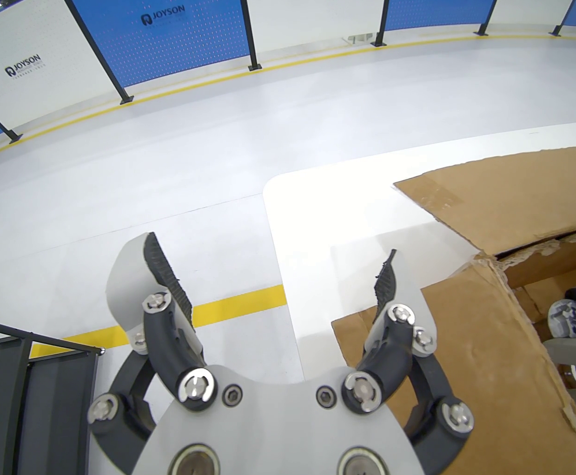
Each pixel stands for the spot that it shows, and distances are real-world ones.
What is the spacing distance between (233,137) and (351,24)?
182.5cm

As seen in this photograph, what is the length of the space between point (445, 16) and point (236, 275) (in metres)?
3.449

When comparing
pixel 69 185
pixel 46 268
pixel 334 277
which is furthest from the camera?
pixel 69 185

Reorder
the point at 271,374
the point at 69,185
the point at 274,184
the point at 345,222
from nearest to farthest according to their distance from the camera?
the point at 345,222
the point at 274,184
the point at 271,374
the point at 69,185

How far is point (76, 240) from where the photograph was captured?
121.9 cm

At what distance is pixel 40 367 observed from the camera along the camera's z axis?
0.819 metres

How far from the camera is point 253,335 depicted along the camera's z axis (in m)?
0.912

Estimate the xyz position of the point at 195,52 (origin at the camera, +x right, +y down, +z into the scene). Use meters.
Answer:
(-0.893, -1.802, 2.038)

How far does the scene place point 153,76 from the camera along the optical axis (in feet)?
6.898

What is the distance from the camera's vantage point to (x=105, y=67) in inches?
75.50

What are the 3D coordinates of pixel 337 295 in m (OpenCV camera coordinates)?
(0.067, 0.079, 0.305)

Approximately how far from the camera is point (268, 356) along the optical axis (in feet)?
2.845

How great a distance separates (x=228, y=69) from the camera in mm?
2232

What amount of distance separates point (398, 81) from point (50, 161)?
309.5cm

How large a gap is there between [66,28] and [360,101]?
8.584 feet

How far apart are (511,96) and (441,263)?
8.004ft

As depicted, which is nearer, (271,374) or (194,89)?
(271,374)

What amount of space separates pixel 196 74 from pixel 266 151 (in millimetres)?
1499

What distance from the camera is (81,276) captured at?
42.96 inches

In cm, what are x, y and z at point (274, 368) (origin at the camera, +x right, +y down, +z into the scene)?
(-5.1, 50.7, 84.3)

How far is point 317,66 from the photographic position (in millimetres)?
2170

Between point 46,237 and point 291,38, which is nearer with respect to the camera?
point 46,237

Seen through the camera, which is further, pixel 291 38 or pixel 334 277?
pixel 291 38
